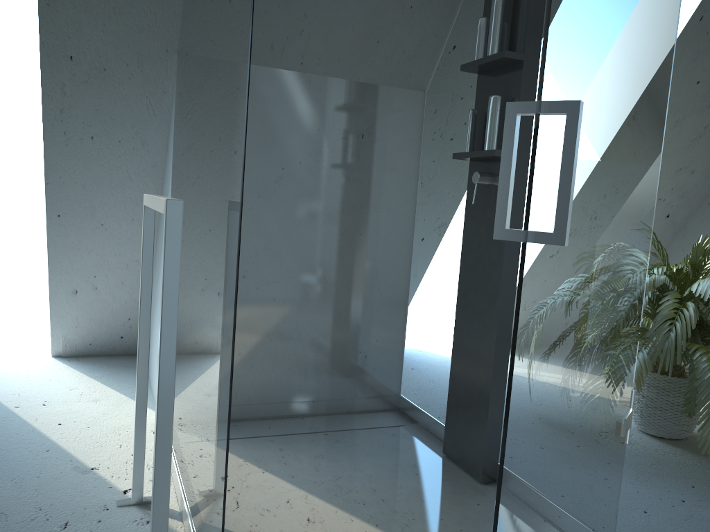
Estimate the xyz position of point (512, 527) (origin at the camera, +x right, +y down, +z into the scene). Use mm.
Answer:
(188, 313, 735)

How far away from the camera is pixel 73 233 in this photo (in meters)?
2.60

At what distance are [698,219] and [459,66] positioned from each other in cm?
215

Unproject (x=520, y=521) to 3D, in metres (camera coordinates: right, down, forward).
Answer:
(0.21, 0.32, 0.77)

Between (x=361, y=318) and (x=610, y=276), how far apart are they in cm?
157

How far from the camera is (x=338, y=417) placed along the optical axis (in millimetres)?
2561

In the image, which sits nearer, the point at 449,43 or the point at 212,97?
the point at 212,97

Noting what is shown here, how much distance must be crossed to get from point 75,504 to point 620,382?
4.74 ft

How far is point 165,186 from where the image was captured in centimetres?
244

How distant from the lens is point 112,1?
201 cm

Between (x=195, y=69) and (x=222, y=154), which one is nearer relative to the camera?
(x=222, y=154)

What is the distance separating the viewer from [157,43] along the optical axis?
2147mm

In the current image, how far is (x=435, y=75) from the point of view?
2.50m

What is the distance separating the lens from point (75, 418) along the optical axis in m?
2.30

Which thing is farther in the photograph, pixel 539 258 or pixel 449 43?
pixel 449 43

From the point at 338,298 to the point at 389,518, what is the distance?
3.26 feet

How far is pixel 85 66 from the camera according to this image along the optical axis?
2137 mm

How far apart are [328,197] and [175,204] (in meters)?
1.42

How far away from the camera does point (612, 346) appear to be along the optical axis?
46.9 inches

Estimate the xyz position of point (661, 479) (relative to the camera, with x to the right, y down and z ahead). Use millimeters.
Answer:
(1071, 748, 2150)

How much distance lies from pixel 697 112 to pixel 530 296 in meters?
2.94

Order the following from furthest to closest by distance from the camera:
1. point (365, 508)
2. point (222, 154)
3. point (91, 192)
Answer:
point (91, 192), point (365, 508), point (222, 154)

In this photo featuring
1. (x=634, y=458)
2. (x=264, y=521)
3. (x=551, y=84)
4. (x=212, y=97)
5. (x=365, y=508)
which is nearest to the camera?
(x=551, y=84)
